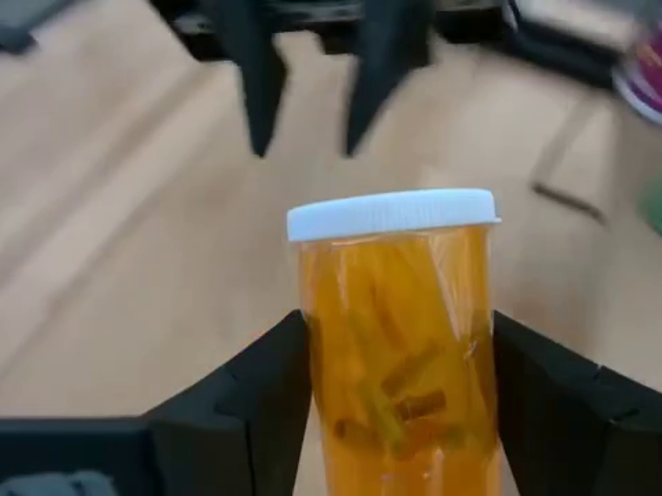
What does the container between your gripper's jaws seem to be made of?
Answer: It seems to be made of translucent plastic.
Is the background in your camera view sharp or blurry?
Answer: The background is blurry, while the item in your grip is clearer.
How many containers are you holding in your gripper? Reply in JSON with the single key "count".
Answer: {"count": 1}
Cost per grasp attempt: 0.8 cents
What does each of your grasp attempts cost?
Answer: 0.8 cents
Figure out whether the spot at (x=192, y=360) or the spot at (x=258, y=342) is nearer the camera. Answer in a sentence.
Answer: Of the spot at (x=258, y=342) and the spot at (x=192, y=360), the lower depth value goes to the spot at (x=258, y=342).
